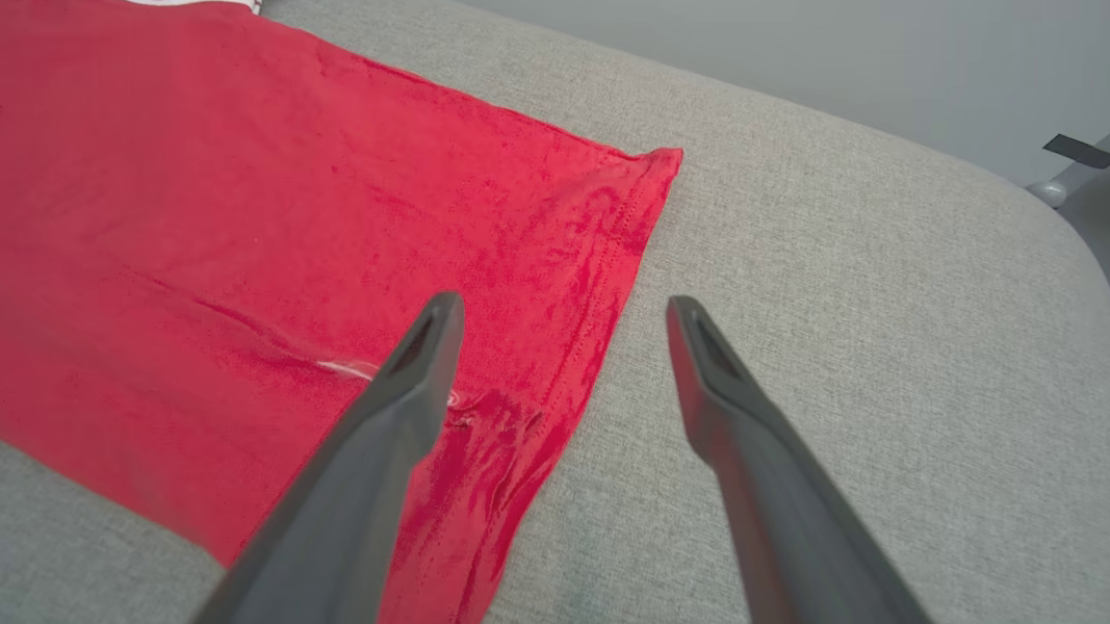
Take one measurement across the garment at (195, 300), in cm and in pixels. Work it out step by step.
Real span: about 24.3 cm
Edge pixels: (98, 492), (326, 42)
Apparent span = sqrt((326 - 98)^2 + (492 - 42)^2) = 504 px
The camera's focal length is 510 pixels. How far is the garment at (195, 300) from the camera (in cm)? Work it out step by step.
Distance = focal length * real span / apparent span = 510 * 24.3 / 504 = 24.6 cm
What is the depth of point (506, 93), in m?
0.310
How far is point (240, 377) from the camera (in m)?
0.195
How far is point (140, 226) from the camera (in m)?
0.227
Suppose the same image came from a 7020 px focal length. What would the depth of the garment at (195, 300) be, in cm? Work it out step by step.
Distance = focal length * real span / apparent span = 7020 * 24.3 / 504 = 338.5 cm
